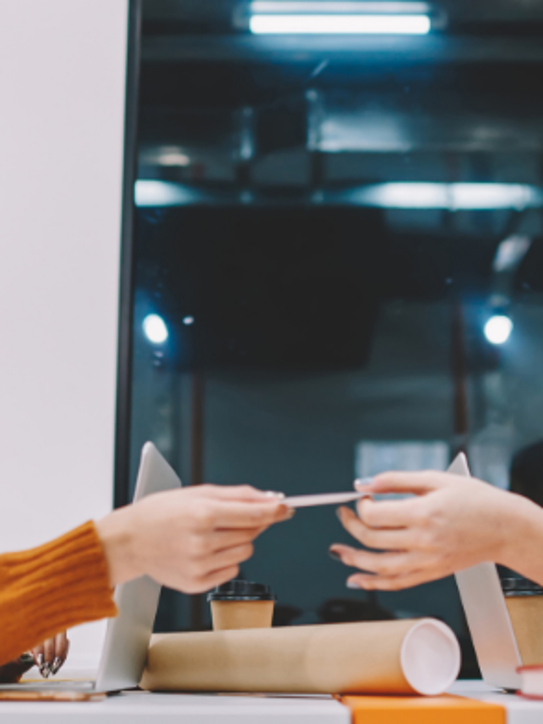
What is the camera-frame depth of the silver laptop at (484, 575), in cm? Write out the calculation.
Edges: (448, 467), (508, 688)
True size across the line of sight: about 26.1 cm
Apparent size = sqrt((508 - 448)^2 + (688 - 467)^2) = 229 px
Focal length: about 900 px
Depth = focal length * true size / apparent size = 900 * 26.1 / 229 = 102.6 cm
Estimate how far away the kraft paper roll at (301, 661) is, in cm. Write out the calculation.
Edges: (147, 655), (461, 655)
True size across the line of sight: about 32.0 cm
Apparent size = 461 - 147 = 314 px
Depth = focal length * true size / apparent size = 900 * 32.0 / 314 = 91.7 cm
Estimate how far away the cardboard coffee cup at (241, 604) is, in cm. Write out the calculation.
Edges: (209, 602), (274, 602)
True size across the line of sight: about 8.4 cm
Apparent size = 274 - 209 = 65 px
Depth = focal length * true size / apparent size = 900 * 8.4 / 65 = 116.3 cm
